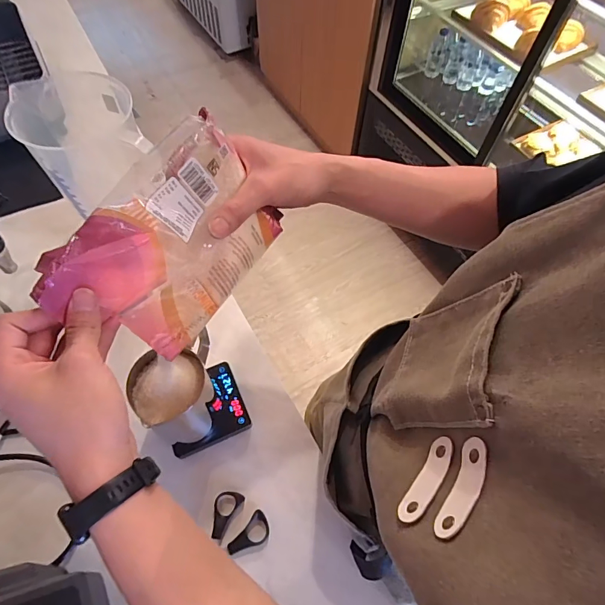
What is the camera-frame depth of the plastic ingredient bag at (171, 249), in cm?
36.4
